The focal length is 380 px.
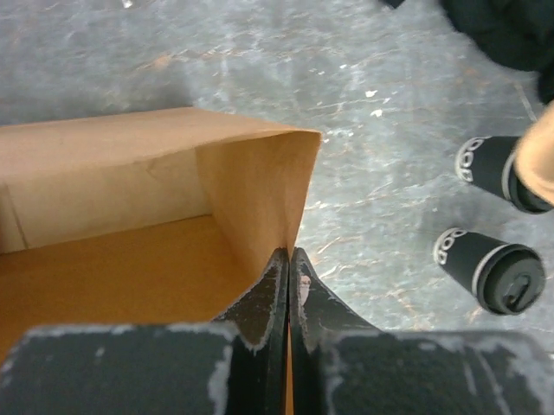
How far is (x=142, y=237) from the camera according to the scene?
373 millimetres

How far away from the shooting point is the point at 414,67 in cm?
43.7

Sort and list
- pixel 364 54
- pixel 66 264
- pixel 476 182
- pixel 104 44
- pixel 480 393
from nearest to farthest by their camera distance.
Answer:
pixel 480 393
pixel 66 264
pixel 104 44
pixel 364 54
pixel 476 182

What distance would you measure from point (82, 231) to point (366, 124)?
33.1 cm

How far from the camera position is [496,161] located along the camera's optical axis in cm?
40.8

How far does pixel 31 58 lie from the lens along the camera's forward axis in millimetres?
352

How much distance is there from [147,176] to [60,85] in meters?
0.116

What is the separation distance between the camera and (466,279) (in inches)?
17.34

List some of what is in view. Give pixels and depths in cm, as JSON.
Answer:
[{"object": "brown paper bag", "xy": [120, 216], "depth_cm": 38.5}]

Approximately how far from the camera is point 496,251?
16.31 inches

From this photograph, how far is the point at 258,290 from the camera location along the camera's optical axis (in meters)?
0.100

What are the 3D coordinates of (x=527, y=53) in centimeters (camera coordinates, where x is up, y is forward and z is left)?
(19.1, 44.6, -31.1)

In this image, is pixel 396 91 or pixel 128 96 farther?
pixel 396 91

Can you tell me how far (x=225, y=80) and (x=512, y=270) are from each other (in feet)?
1.229

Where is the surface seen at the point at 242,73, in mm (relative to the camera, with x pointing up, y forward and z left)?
(141, 397, 36)

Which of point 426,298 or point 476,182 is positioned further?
point 426,298

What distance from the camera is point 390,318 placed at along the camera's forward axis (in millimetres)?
531

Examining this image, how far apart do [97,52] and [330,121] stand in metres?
0.248
